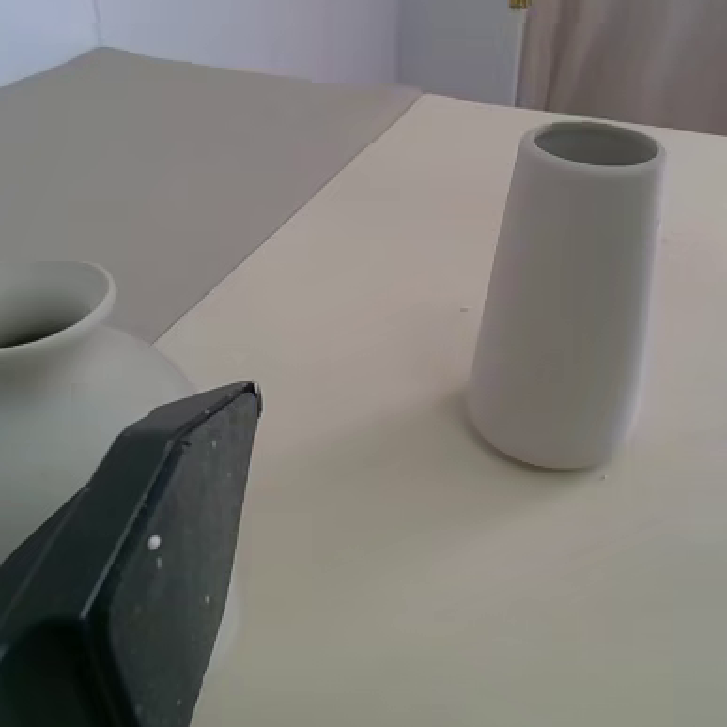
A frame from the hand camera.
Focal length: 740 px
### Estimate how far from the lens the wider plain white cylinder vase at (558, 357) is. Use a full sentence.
The wider plain white cylinder vase at (558, 357) has a depth from the camera of 30.0 centimeters.

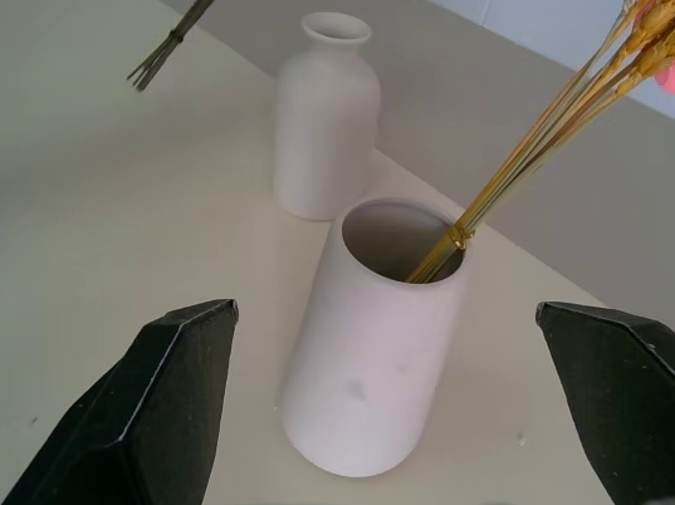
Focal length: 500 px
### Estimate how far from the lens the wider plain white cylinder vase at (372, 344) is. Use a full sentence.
The wider plain white cylinder vase at (372, 344) has a depth from the camera of 19.5 centimeters.

